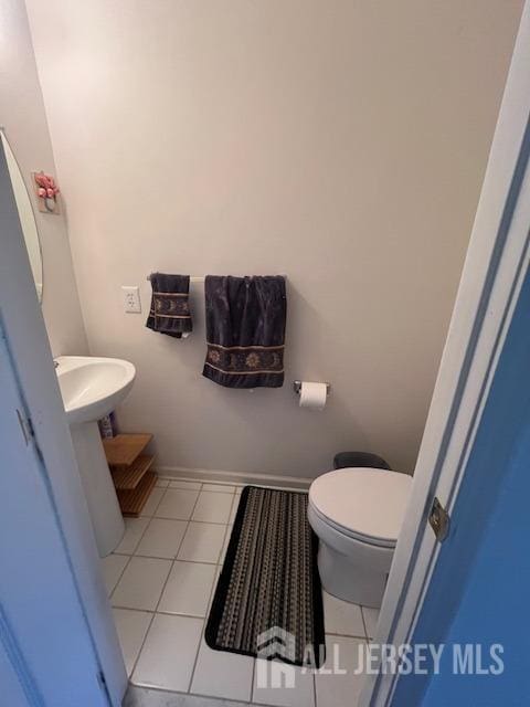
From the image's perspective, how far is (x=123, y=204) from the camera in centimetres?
133

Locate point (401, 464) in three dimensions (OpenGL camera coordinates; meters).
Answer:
(0.72, -0.59, -1.61)

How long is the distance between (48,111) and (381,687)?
2.15 meters

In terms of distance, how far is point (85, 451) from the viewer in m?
1.23

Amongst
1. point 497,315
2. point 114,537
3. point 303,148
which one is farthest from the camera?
point 114,537

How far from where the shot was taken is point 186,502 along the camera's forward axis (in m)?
1.65

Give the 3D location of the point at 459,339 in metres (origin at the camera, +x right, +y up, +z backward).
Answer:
(0.27, 0.02, -0.42)

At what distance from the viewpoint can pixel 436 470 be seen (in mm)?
470

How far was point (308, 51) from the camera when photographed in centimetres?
110

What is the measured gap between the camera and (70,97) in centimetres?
122

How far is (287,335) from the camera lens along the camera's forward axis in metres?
1.44

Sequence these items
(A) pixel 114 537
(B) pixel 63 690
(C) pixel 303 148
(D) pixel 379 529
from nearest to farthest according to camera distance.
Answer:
(B) pixel 63 690 → (D) pixel 379 529 → (C) pixel 303 148 → (A) pixel 114 537

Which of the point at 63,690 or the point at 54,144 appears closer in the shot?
the point at 63,690

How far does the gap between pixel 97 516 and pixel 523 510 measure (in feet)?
4.93

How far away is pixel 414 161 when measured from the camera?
115 cm

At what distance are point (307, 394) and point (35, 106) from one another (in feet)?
5.33

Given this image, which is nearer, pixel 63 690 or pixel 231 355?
pixel 63 690

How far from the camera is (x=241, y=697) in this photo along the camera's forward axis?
94 cm

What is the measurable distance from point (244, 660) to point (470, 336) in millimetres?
1272

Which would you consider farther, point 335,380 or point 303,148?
point 335,380

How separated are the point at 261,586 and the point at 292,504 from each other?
1.50 feet

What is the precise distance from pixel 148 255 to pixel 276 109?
2.57 ft

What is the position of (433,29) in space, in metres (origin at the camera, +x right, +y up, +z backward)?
(0.56, 1.08, -1.02)
